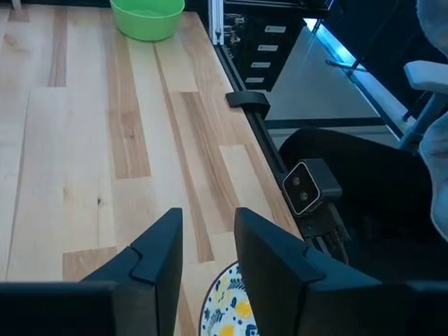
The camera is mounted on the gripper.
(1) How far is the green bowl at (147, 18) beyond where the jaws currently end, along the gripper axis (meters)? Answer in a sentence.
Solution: Looking down the gripper's axis, the fingertips are behind the green bowl at (147, 18) by 0.401 m.
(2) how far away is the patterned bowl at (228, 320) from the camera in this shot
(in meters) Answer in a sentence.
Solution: As far as I can tell, the patterned bowl at (228, 320) is 0.232 m from the camera.
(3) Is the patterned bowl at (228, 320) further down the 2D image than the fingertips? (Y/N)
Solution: Y.
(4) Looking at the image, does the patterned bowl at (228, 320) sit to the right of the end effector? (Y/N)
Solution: Y
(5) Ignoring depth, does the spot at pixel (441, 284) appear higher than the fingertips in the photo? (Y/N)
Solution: N.
